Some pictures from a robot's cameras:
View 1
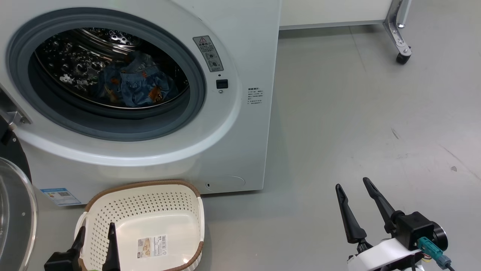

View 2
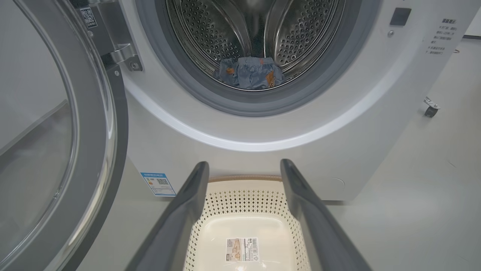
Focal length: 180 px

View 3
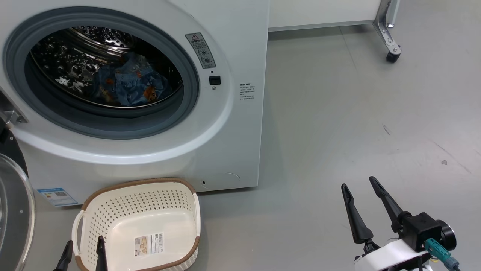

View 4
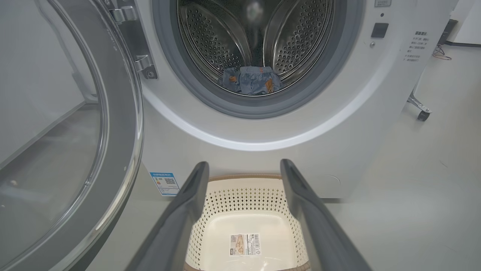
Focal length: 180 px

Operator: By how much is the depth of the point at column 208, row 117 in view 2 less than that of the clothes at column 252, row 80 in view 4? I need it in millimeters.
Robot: 98 mm
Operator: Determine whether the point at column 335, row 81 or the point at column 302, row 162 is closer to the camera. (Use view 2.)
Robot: The point at column 335, row 81
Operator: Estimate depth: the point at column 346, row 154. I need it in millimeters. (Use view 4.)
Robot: Approximately 424 mm
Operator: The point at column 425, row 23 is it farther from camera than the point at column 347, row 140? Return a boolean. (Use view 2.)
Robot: False
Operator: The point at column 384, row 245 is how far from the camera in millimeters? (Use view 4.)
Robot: Approximately 453 mm
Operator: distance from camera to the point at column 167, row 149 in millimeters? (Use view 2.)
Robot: Approximately 394 mm
